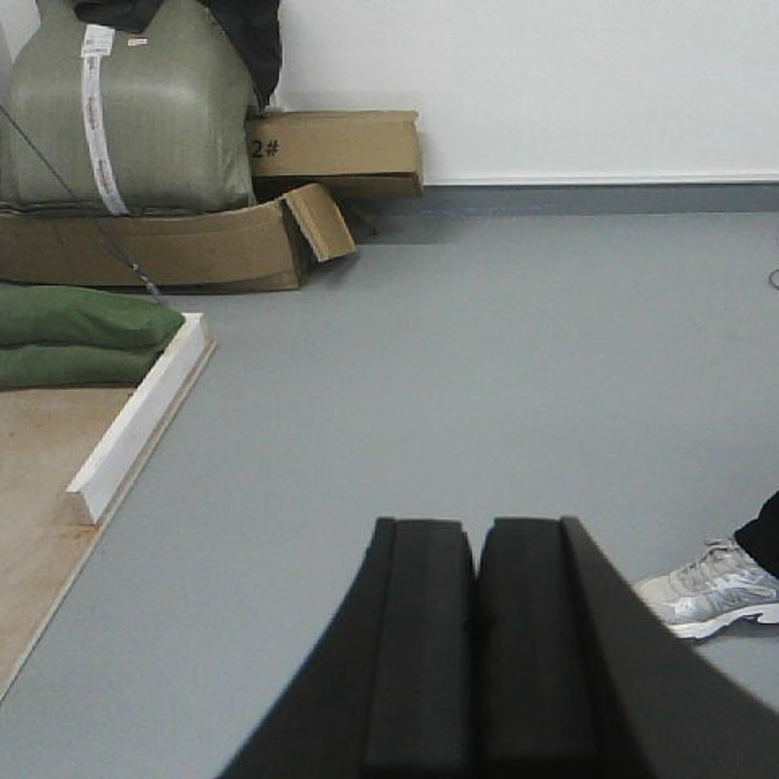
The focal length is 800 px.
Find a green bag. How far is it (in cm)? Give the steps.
Position in the image: (25, 315)
Edges: (70, 343), (72, 288)
Size in pixels = sqrt((72 - 70)^2 + (343 - 288)^2) = 55 px
Real size ≈ 12.6 cm
Distance = focal length * real size / size in pixels = 800 * 12.6 / 55 = 183.3 cm
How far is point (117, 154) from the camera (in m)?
2.009
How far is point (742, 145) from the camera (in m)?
2.525
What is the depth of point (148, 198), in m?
2.046
